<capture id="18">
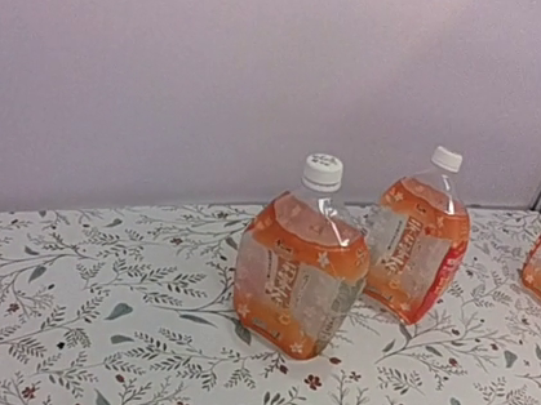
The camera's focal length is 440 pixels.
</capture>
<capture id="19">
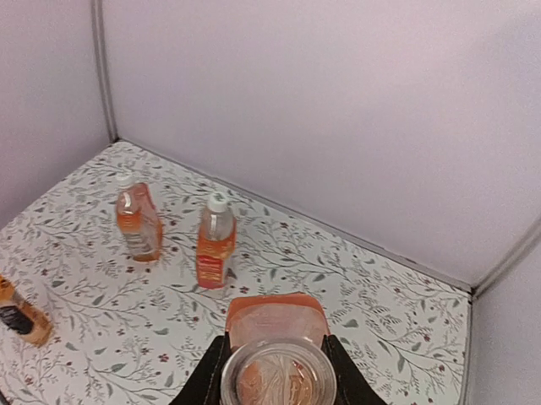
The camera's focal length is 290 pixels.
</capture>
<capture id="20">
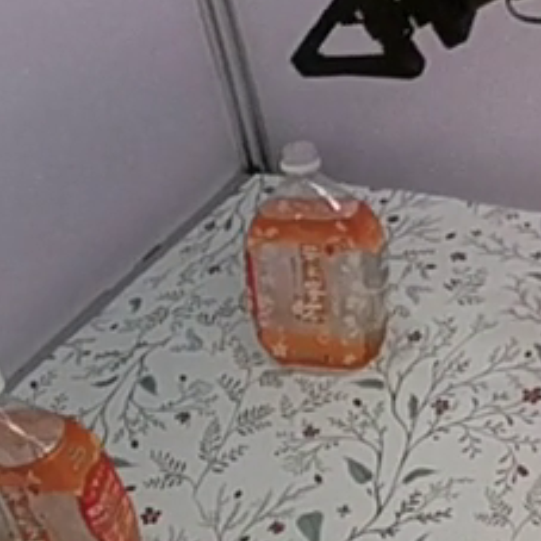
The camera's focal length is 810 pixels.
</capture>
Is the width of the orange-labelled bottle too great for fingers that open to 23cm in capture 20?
no

